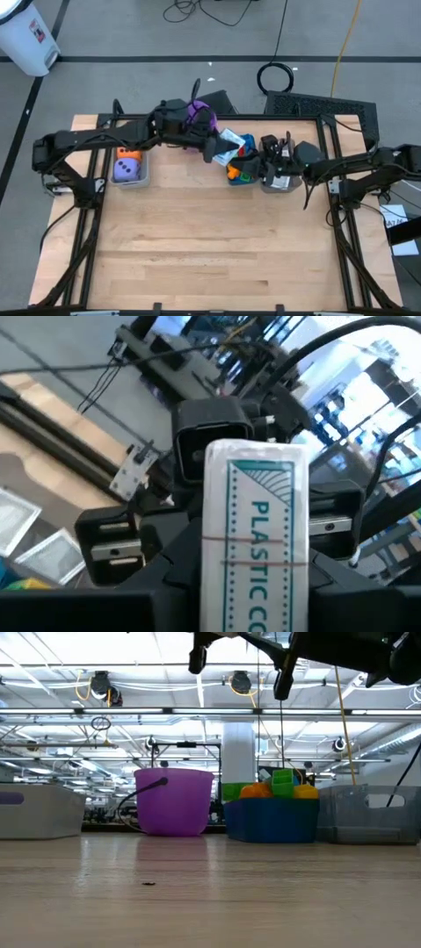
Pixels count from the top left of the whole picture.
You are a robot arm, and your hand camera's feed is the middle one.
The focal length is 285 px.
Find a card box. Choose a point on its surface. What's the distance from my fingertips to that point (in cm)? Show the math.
Where the fingertips would meet: pixel (227, 526), depth ~ 11.0 cm
Card box: pixel (256, 530), depth ~ 6.2 cm
Ahead = object depth - fingertip depth = 6.2 - 11.0 = -4.8 cm
Right of the fingertips ~ 0.2 cm
Down from the fingertips ~ -0.7 cm
Total distance = sqrt(ahead**2 + right**2 + down**2) = sqrt((-4.8)**2 + 0.2**2 + (-0.7)**2) = 4.9 cm
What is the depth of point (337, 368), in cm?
446.4
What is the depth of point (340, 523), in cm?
18.8
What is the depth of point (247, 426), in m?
0.166
